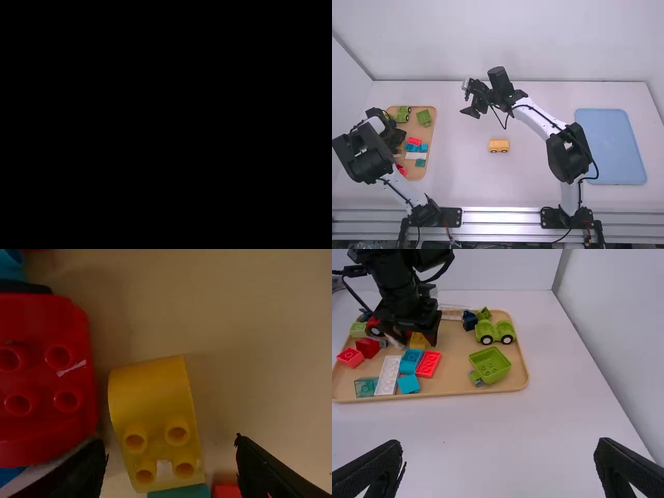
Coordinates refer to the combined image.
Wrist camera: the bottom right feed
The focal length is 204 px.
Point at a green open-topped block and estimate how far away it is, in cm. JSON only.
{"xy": [490, 365], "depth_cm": 41.3}
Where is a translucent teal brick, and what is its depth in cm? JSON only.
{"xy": [366, 387], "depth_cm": 36.7}
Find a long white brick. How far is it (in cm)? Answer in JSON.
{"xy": [388, 375], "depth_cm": 38.7}
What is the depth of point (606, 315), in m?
0.473
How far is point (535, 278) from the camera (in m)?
0.649
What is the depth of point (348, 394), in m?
0.364
